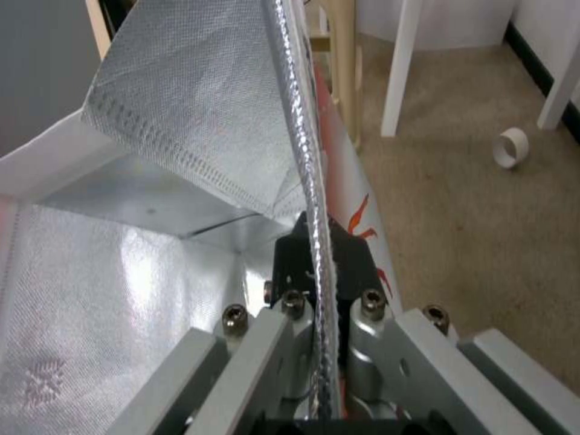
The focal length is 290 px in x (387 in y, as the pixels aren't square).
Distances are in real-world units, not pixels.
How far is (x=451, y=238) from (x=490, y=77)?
0.639 m

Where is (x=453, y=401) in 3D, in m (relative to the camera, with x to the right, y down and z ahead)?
(0.035, 0.029, 0.064)

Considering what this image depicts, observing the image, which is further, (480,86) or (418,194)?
(480,86)

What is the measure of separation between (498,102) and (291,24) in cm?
119.6

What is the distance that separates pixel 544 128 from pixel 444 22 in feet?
1.623

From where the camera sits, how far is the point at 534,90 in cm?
103.7

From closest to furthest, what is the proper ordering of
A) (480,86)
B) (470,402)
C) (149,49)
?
(470,402), (149,49), (480,86)

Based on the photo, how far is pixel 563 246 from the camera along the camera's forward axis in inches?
28.71

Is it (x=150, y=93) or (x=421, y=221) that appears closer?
(x=150, y=93)

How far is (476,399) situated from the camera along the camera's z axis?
0.202 ft

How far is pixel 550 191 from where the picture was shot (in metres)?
0.813

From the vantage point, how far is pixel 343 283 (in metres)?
0.104

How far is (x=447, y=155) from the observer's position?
925 mm

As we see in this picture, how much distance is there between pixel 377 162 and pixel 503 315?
0.456 meters

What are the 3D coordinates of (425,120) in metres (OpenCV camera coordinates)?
(0.465, -0.260, 1.020)

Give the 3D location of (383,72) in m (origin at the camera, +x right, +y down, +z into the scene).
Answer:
(0.372, -0.446, 1.181)

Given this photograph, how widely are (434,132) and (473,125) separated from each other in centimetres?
13.3

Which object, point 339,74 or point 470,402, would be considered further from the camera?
point 339,74

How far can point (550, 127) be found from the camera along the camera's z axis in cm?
93.1

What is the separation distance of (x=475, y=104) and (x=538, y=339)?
653mm

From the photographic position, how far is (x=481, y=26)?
1184 mm

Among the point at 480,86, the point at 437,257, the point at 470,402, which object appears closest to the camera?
the point at 470,402

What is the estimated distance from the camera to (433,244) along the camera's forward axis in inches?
30.21
